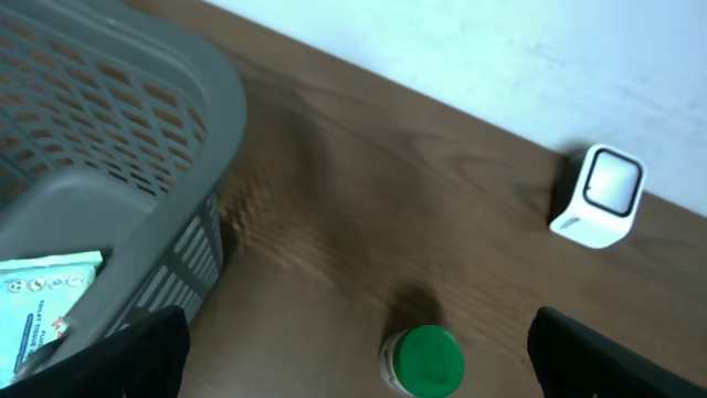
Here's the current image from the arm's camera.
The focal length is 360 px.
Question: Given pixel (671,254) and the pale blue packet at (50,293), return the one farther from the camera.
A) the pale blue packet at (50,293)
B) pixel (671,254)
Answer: B)

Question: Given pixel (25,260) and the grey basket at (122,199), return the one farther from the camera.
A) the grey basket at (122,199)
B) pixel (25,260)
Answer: A)

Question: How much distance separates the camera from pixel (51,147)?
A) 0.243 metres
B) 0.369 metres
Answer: B)

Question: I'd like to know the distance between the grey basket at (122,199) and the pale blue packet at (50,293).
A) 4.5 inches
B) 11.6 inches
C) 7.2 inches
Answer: A)

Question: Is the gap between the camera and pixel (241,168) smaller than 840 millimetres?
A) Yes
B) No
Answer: A)

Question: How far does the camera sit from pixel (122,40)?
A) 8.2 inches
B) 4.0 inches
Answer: A)

